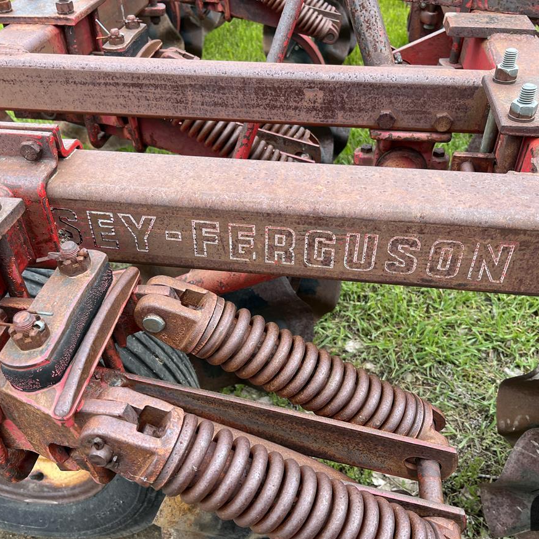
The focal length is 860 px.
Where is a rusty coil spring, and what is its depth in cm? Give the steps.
Position in the image: (311, 376)
Endpoints: (213, 332), (437, 429)
Size in the image = √((437 - 213)² + (429 - 332)²) = 244 px
Actual size ≈ 33.1 cm
Depth = focal length × actual size / size in the image = 860 × 33.1 / 244 = 116.7 cm
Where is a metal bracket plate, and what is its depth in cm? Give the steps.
Position in the image: (486, 24)
Endpoints: (444, 23), (533, 26)
Size in the image = √((533 - 444)² + (26 - 23)²) = 89 px
Actual size ≈ 15.6 cm
Depth = focal length × actual size / size in the image = 860 × 15.6 / 89 = 150.7 cm
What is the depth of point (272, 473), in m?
1.022
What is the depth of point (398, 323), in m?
2.000
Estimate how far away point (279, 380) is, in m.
1.145
